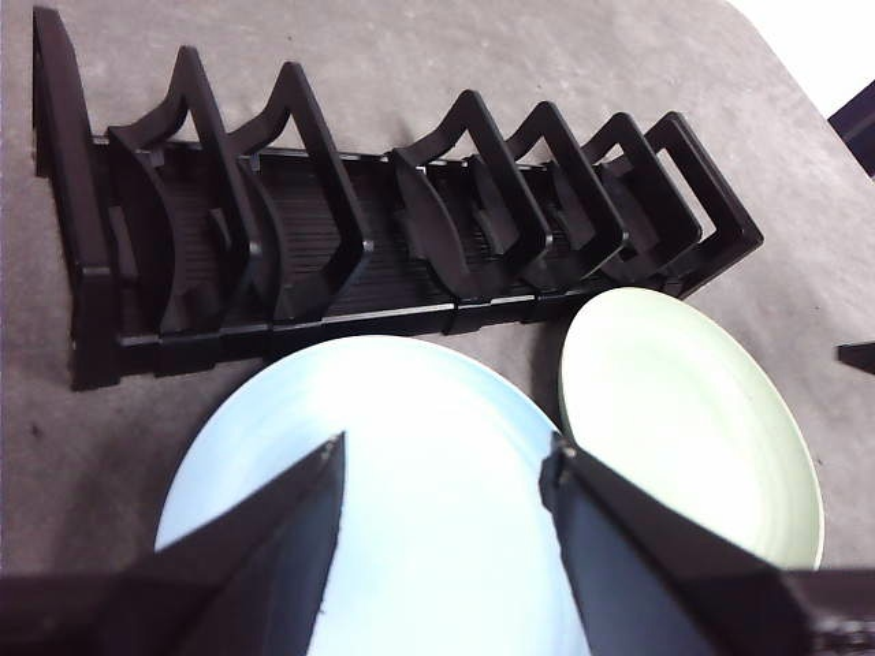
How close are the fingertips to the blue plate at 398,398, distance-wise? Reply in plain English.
The straight-line distance between the gripper tips and the blue plate at 398,398 is 182 mm.

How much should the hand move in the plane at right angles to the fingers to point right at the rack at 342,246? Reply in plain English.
Along its own axes, the gripper should go toward the rack at 342,246 by 45 mm to the left and 13 mm up.

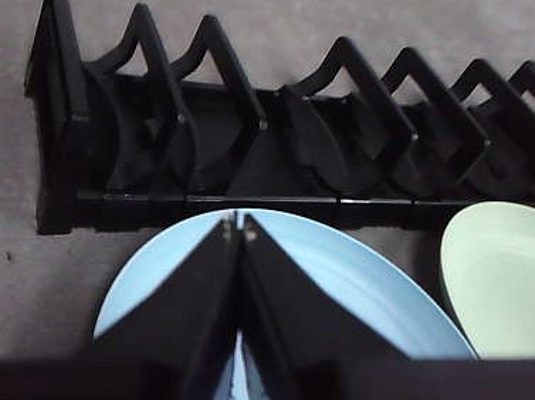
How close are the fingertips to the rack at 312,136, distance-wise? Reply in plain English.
The straight-line distance between the gripper tips and the rack at 312,136 is 318 mm.

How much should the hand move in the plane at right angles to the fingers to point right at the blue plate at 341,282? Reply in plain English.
Along its own axes, the gripper should go toward the blue plate at 341,282 by 57 mm to the right and 149 mm down.

